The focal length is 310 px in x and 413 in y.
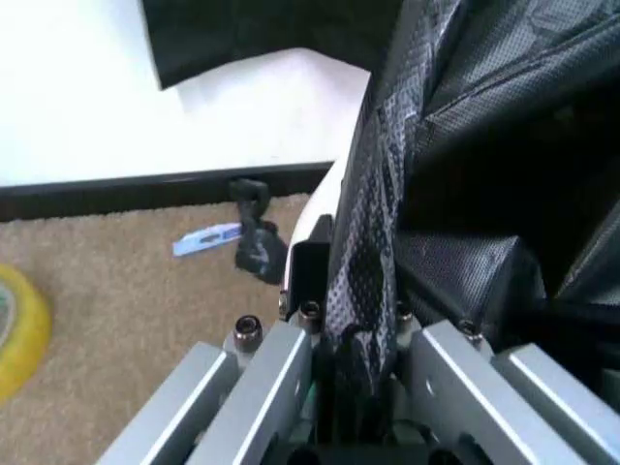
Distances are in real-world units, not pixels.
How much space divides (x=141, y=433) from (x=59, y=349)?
0.438 meters

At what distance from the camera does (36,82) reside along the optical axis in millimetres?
324

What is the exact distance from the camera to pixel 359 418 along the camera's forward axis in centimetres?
8.8

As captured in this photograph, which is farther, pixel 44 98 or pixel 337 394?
pixel 44 98

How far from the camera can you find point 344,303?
8.7cm

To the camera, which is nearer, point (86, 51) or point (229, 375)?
point (229, 375)

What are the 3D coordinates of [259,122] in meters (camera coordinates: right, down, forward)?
(-0.068, -0.117, 0.438)

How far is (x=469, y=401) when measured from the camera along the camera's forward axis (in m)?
0.068

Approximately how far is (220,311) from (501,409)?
42.0cm

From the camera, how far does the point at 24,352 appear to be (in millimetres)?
360

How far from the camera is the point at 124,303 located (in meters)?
0.427

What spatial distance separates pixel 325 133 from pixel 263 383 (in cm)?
43.4

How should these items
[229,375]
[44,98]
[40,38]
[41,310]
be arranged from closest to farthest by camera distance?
[229,375]
[40,38]
[44,98]
[41,310]

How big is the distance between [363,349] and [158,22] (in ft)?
0.934

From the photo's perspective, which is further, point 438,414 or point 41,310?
point 41,310

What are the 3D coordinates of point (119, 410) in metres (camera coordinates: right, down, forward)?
(-0.227, 0.159, 0.373)

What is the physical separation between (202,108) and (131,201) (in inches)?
6.75

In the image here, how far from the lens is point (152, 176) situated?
45.8 centimetres

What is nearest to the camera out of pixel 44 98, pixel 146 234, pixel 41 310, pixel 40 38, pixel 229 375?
pixel 229 375

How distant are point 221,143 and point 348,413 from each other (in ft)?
1.337

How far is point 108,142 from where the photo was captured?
40.0 cm

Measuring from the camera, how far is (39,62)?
31.1cm

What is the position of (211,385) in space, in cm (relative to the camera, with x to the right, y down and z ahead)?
(-2.3, 2.7, 7.5)
